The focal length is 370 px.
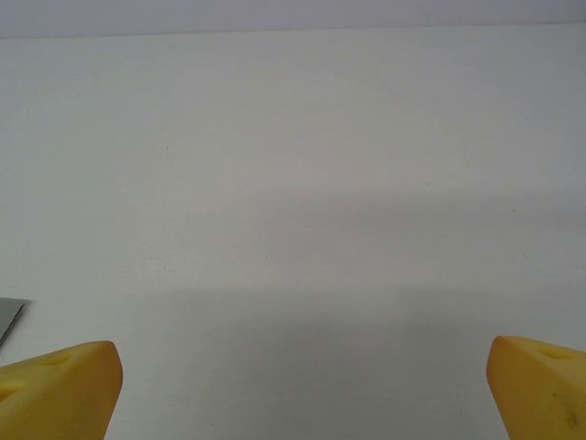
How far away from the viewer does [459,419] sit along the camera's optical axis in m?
0.147

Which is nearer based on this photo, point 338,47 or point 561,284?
point 561,284

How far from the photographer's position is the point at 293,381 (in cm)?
16.1

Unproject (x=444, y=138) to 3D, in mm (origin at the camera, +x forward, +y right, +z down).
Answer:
(267, 110, -59)

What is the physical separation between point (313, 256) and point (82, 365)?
0.447 ft

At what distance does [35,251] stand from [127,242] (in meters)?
0.053

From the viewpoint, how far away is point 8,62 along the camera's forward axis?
0.377 meters

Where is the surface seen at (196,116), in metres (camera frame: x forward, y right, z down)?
(0.299, -0.078, -0.084)

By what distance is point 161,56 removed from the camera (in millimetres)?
372

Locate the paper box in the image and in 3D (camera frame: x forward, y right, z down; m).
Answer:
(3, 316), at (0.188, -0.146, 0.049)

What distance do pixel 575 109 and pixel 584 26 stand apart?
171 millimetres

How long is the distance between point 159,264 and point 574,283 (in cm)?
21.8

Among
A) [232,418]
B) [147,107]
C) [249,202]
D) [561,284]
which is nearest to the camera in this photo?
[232,418]

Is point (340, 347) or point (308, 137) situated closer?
point (340, 347)

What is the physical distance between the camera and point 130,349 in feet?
0.569

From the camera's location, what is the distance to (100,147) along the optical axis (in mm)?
277

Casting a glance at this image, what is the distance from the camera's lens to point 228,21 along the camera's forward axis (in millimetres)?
395

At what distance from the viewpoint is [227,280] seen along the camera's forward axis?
0.644ft
